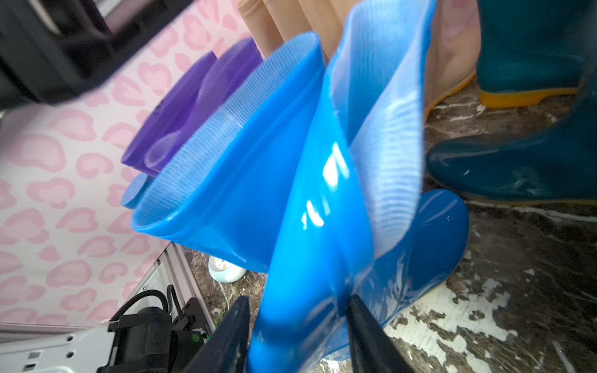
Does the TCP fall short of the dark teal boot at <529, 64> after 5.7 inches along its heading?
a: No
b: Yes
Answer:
b
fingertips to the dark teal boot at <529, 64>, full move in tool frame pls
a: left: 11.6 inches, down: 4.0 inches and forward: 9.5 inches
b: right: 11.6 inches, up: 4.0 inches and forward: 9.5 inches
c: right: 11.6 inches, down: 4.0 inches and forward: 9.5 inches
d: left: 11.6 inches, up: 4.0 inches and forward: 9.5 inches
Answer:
b
